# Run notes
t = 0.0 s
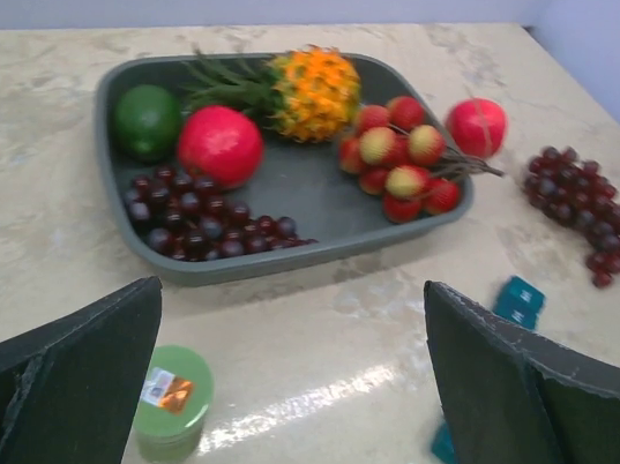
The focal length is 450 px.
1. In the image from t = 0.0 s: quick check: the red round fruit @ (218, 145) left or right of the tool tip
left
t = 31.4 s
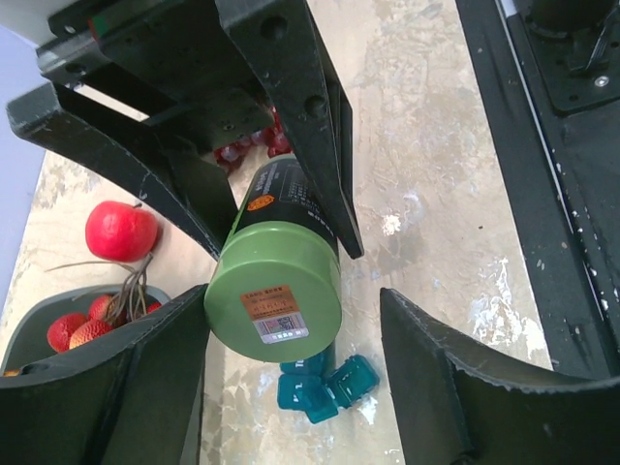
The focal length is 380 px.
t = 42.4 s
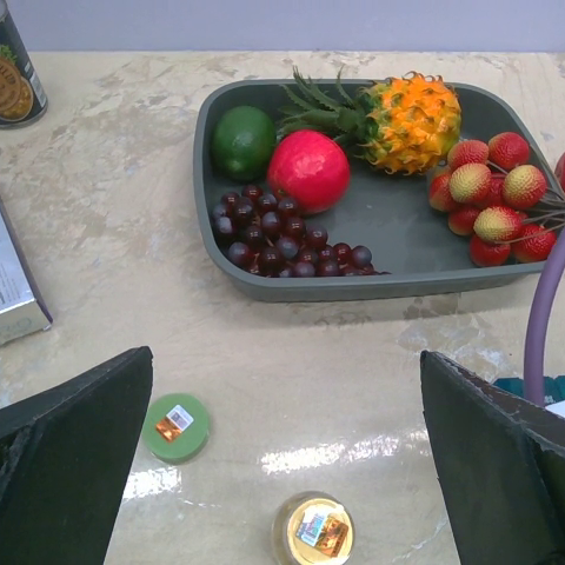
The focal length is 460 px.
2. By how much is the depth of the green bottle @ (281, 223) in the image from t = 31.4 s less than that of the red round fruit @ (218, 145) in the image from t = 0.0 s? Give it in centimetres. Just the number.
26.1
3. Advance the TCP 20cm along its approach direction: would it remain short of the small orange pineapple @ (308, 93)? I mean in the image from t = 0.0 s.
yes
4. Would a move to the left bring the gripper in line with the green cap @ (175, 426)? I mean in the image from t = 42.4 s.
yes
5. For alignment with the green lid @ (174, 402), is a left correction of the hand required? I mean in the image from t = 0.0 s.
yes
